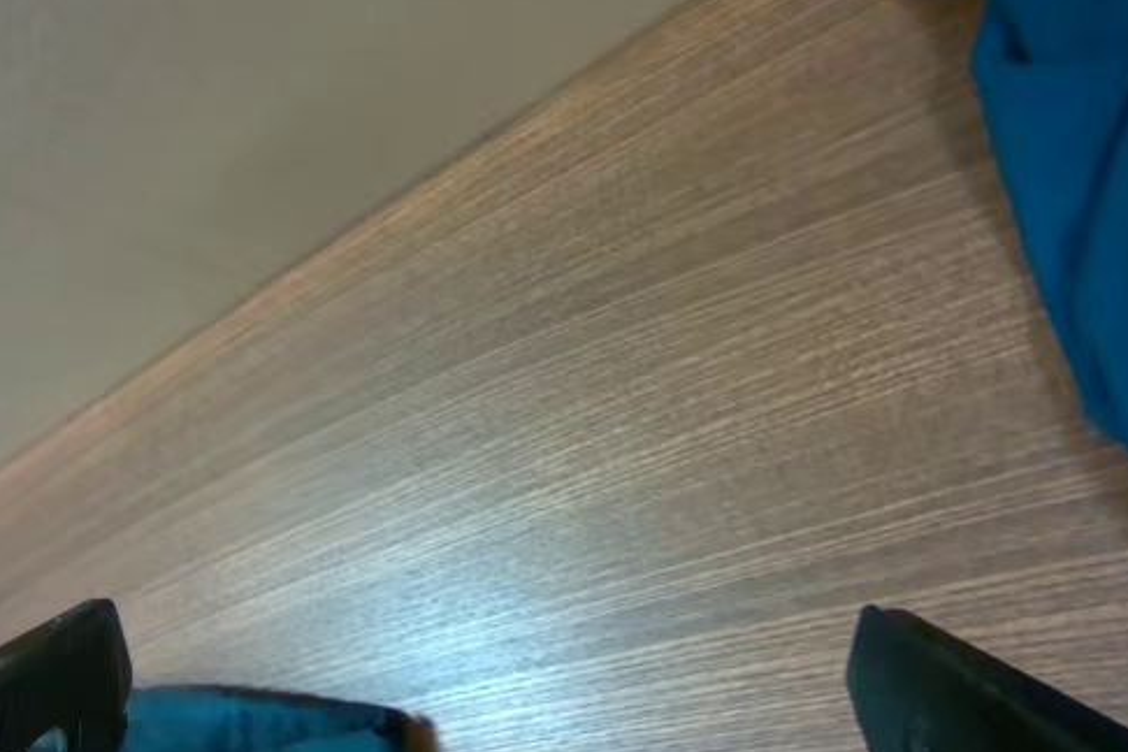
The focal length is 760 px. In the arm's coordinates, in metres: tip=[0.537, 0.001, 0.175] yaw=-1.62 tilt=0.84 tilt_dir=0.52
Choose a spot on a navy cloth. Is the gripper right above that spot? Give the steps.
Navy cloth: pixel (1112, 54)
Spot straight below the gripper: (797, 592)
Error right in the picture ≈ 0.102 m
Error up in the picture ≈ 0.146 m
Picture right, in the arm's axes = (cos(yaw), sin(yaw)) = (cos(-1.62), sin(-1.62)) = (-0.049, -0.999)
Picture up, in the arm's axes = (-sin(yaw), cos(yaw)) = (0.999, -0.049)
Move = error right · picture right + error up · picture up = 0.102 · (-0.049, -0.999) + 0.146 · (0.999, -0.049) = (0.141, -0.109) m
Goal = tip + move = (0.537, 0.001) + (0.141, -0.109) = (0.678, -0.108) m
Distance to move = √(0.141² + (-0.109)²) = 0.178 m
Lined up (within 0.02 m)? 0.178 ≥ 0.02, so no
